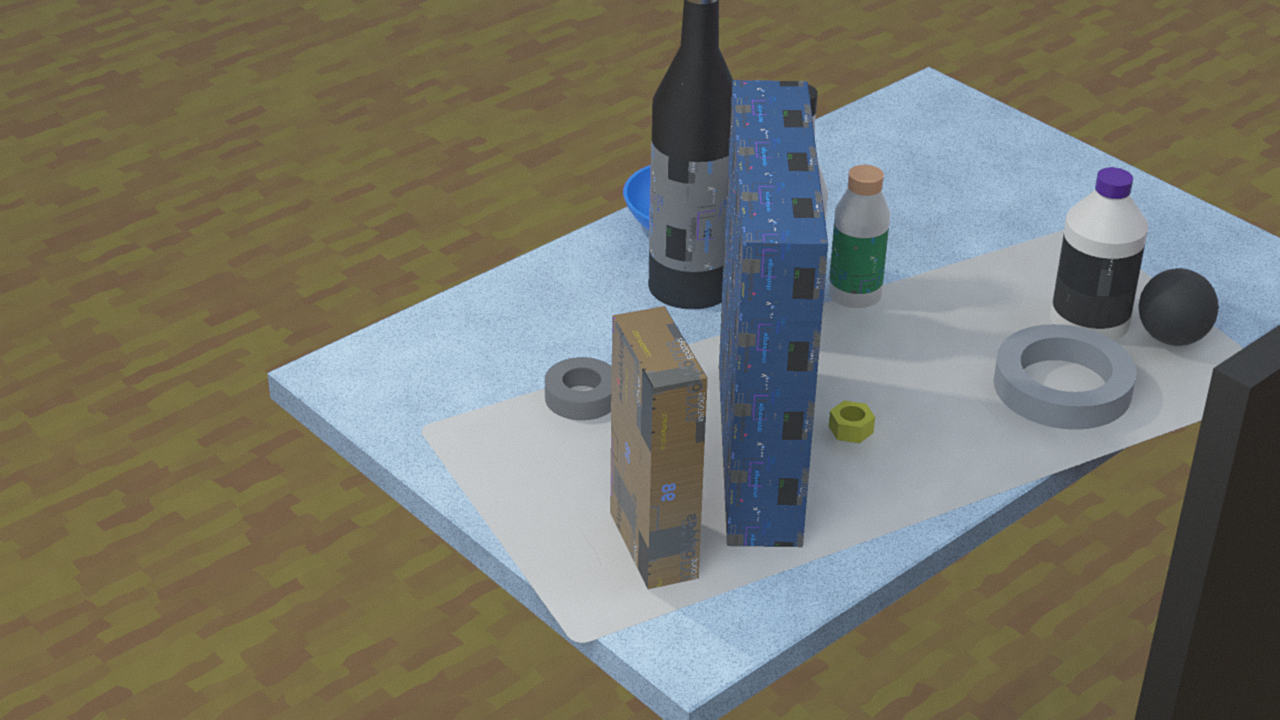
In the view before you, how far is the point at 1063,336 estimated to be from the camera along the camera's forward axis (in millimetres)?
1758

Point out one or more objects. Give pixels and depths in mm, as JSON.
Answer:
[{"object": "box", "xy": [657, 445], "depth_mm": 1452}, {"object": "nut", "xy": [851, 421], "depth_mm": 1670}]

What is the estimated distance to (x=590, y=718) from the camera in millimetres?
2564

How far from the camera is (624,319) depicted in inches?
58.41

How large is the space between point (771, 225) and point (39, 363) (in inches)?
77.97

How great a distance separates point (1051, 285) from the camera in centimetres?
186.2

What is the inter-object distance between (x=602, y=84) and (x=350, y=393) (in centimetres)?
221.7

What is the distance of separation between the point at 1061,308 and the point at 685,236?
33.1 centimetres

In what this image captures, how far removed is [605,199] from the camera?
3.54 meters

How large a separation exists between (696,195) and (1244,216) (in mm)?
2028

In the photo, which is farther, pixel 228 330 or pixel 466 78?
pixel 466 78

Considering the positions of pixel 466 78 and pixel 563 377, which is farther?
pixel 466 78

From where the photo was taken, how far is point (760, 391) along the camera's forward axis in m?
1.48

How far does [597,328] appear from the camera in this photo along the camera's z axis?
5.899 ft

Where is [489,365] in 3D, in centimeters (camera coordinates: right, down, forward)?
(-12.7, 0.5, 175.2)

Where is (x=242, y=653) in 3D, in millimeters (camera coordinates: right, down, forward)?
(-506, 374, 2645)

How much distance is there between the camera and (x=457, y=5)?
13.486 feet
